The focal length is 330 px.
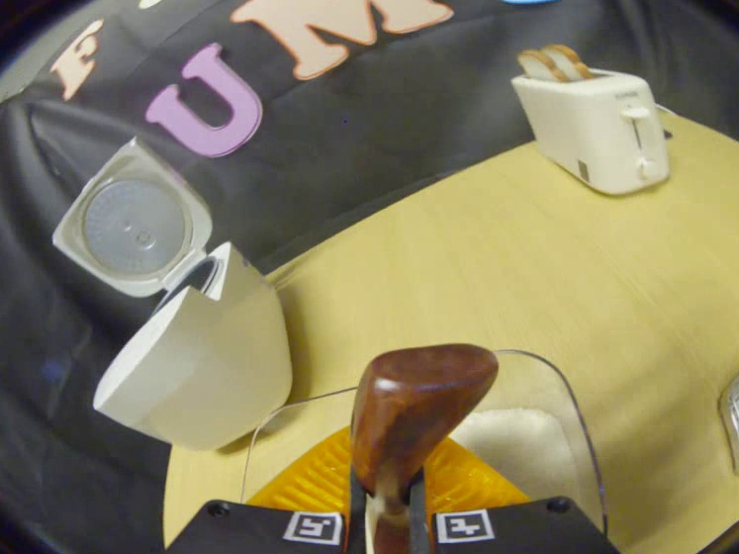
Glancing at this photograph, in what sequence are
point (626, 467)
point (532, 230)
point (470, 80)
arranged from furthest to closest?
1. point (470, 80)
2. point (532, 230)
3. point (626, 467)

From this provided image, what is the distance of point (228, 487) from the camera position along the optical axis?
290mm

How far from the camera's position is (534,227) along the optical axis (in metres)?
0.344

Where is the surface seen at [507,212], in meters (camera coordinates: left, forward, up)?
(-0.182, 0.392, 0.101)

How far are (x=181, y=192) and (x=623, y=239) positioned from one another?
577 millimetres

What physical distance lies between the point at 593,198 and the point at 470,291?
8.58 inches

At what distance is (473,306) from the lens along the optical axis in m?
0.314

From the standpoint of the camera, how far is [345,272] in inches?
19.76

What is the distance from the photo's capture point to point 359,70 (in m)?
0.500

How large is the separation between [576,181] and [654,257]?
190mm

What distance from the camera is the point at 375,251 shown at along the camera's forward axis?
1.631ft

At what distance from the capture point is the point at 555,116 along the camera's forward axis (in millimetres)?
311

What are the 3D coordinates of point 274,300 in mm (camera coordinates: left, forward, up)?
(123, 400, -33)

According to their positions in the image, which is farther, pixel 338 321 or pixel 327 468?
pixel 338 321

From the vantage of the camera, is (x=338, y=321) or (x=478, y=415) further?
(x=338, y=321)

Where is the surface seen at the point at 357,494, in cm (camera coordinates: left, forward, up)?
(0.5, 7.8, -7.6)

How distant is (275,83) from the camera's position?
502 mm

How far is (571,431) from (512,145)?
66.0 cm

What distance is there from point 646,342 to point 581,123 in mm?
273

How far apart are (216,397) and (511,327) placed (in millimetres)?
300

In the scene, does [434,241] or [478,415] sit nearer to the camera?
[478,415]

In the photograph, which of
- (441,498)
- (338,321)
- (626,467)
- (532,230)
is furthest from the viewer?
(338,321)

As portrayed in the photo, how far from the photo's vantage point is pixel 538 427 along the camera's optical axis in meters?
0.186
